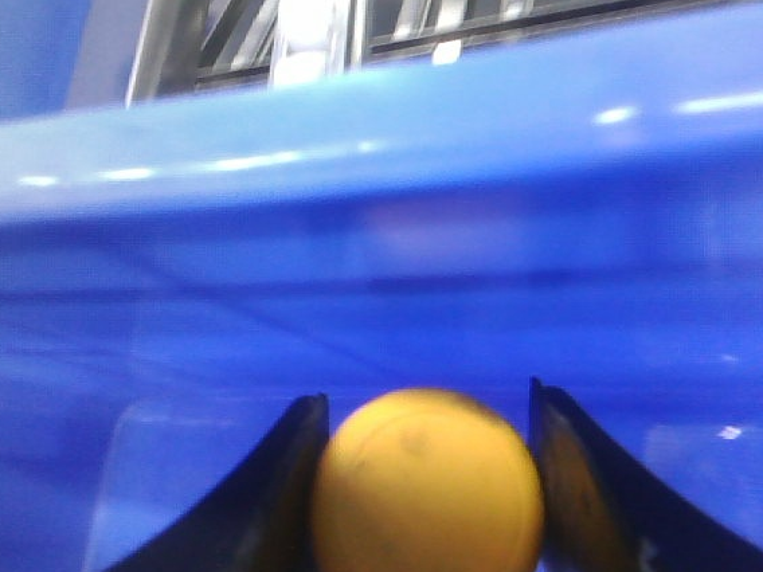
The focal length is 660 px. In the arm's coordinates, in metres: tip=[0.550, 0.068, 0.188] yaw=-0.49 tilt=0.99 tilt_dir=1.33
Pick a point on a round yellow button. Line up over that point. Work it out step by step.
Round yellow button: pixel (430, 506)
Going straight down, the gripper lands at: (430, 442)
Error right in the picture ≈ 0.009 m
Error up in the picture ≈ -0.017 m
Picture right, in the arm's axes = (cos(yaw), sin(yaw)) = (cos(-0.49), sin(-0.49)) = (0.882, -0.471)
Picture up, in the arm's axes = (-sin(yaw), cos(yaw)) = (0.471, 0.882)
Move = error right * picture right + error up * picture up = 0.009 * (0.882, -0.471) + (-0.017) * (0.471, 0.882) = (0.000, -0.019) m
New position = tip + move = (0.550, 0.068) + (0.000, -0.019) = (0.550, 0.049) m
Length of the move = sqrt(0.000^2 + (-0.019)^2) = 0.019 m
Lined up before the move (within 0.02 m)? 0.019 < 0.02, so yes
